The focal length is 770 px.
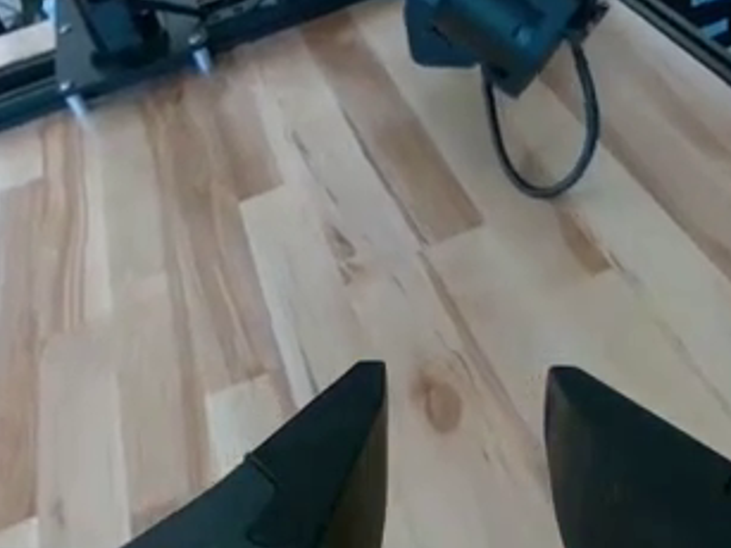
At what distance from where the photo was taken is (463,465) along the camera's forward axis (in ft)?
1.139

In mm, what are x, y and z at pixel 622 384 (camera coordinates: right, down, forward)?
(121, 52, 356)

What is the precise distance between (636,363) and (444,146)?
0.692 feet

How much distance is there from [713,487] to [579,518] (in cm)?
2.4

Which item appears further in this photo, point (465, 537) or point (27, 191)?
point (27, 191)

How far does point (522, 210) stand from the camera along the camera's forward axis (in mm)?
453

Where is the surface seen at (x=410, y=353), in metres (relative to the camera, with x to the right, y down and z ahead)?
(0.024, 0.041, 0.398)

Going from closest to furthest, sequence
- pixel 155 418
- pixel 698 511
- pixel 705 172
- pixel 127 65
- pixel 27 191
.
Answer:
pixel 698 511 → pixel 155 418 → pixel 705 172 → pixel 27 191 → pixel 127 65

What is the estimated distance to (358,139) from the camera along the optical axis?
0.540 meters

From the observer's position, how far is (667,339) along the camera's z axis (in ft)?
1.203

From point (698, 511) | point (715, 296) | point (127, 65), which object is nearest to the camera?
point (698, 511)

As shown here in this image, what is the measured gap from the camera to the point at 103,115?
643 mm

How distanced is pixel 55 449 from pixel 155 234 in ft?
0.522

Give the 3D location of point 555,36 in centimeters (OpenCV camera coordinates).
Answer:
(9.5, -11.8, 37.8)

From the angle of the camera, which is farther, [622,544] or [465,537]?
[465,537]

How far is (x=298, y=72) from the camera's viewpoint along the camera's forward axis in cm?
62.1

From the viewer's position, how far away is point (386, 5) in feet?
2.183

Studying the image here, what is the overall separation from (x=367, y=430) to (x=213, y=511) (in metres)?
0.022

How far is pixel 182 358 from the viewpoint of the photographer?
434 millimetres

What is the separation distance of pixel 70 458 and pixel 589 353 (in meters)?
0.268

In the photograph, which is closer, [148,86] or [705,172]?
[705,172]

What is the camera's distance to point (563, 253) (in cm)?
42.1

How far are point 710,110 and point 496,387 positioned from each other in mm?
245
